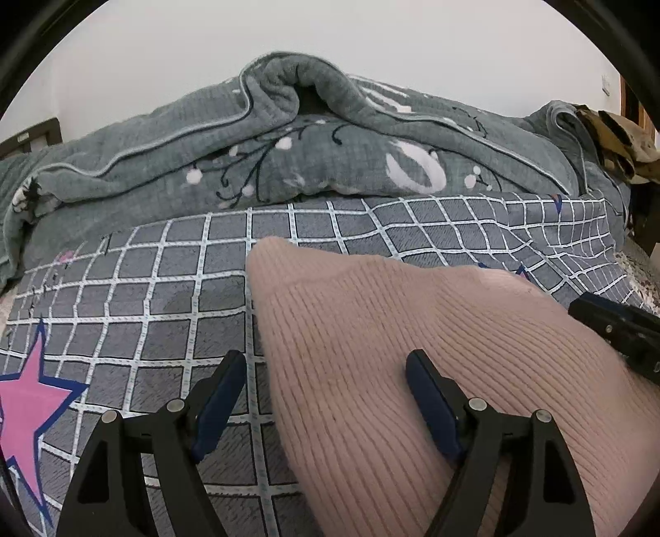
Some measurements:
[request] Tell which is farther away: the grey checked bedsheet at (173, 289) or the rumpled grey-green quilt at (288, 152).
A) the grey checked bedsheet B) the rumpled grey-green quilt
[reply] B) the rumpled grey-green quilt
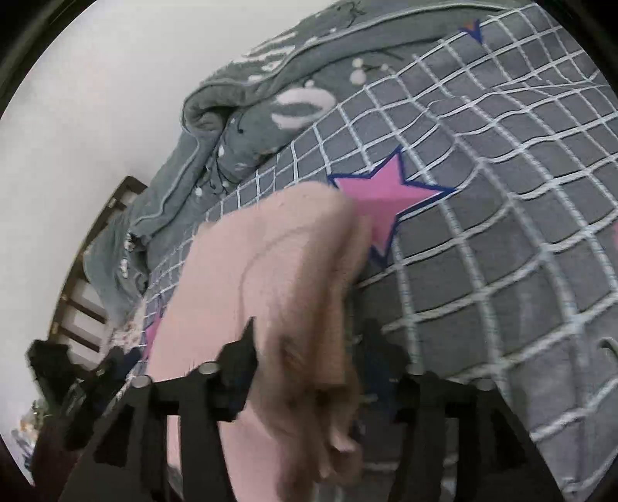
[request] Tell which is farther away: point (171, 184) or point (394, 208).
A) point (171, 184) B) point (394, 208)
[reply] A) point (171, 184)
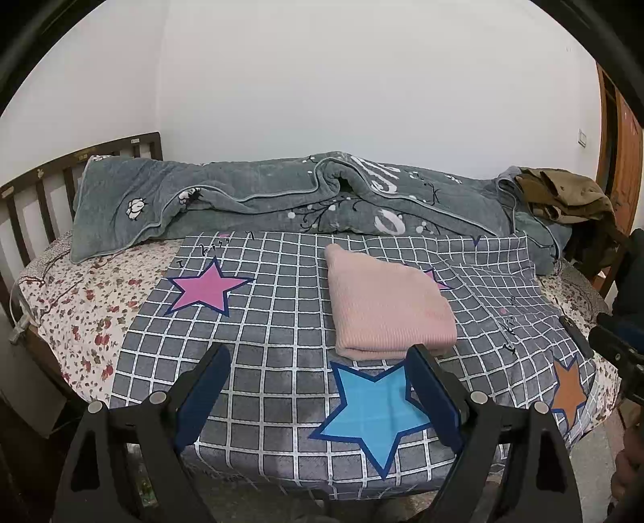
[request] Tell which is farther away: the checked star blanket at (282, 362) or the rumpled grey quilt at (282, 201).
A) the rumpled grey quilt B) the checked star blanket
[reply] A) the rumpled grey quilt
